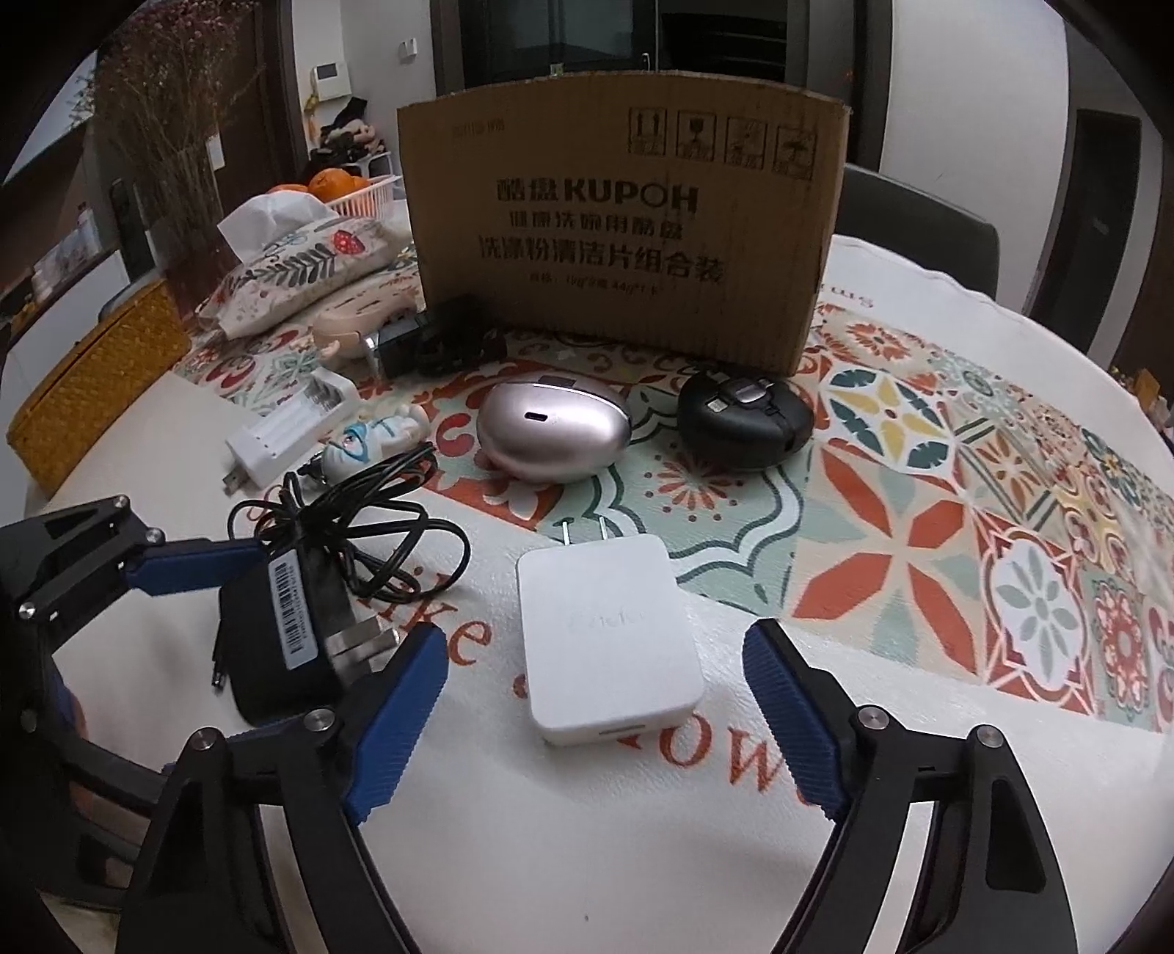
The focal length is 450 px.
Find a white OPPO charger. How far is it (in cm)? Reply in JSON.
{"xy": [613, 664], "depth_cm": 10.8}
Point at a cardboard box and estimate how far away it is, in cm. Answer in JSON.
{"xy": [666, 210], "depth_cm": 16.8}
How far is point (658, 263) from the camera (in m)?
0.191
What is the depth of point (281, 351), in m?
0.279
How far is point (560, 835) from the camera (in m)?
0.098
